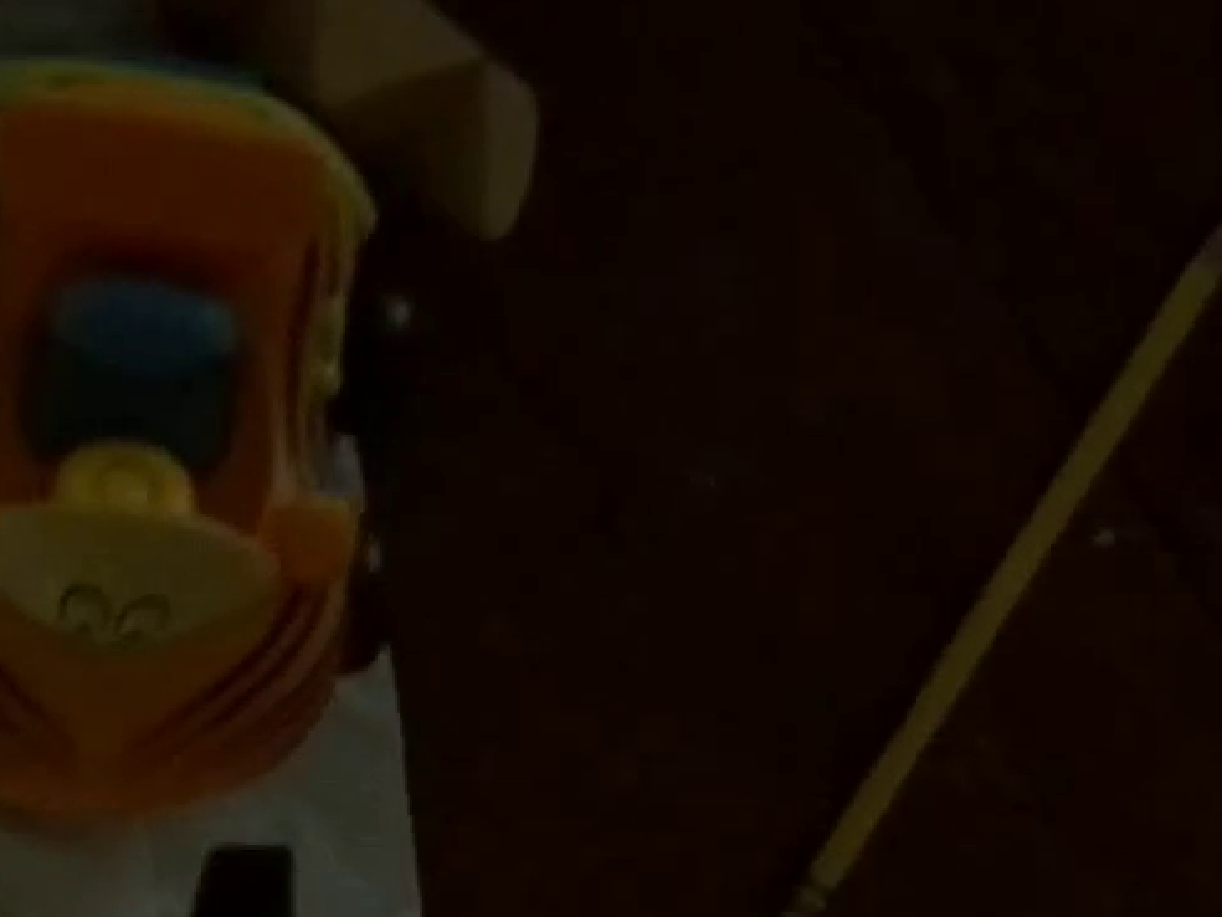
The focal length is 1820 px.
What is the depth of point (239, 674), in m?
0.275
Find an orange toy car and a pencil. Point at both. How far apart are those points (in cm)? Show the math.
Orange toy car: pixel (80, 557), depth ≈ 25.9 cm
Pencil: pixel (1185, 309), depth ≈ 35.5 cm
Difference in the image plane ≈ 20.3 cm
Depth difference = 35.5 - 25.9 = 9.6 cm
Straight-line distance = sqrt(difference in the image plane^2 + depth difference^2) = sqrt(20.3^2 + 9.6^2) = 22.5 cm
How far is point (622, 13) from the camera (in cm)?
31.9
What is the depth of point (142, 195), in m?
0.259
